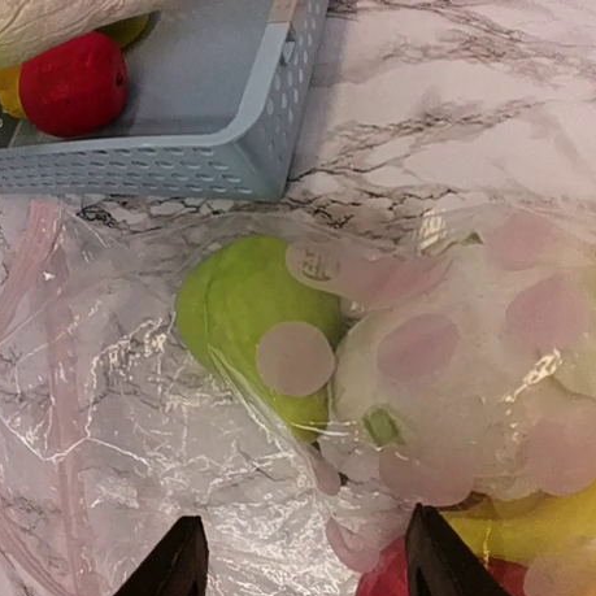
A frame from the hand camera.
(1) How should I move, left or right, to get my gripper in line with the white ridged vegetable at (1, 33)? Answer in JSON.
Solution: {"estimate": "left"}
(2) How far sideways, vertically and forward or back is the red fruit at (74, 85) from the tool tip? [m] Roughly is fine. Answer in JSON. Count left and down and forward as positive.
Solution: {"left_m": 0.14, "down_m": -0.11, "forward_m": 0.21}
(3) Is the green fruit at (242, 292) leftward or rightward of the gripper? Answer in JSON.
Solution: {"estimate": "left"}
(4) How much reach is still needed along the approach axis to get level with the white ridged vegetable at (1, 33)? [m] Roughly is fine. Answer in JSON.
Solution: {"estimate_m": 0.10}
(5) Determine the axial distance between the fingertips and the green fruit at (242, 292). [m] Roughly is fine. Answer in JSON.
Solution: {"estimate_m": 0.08}
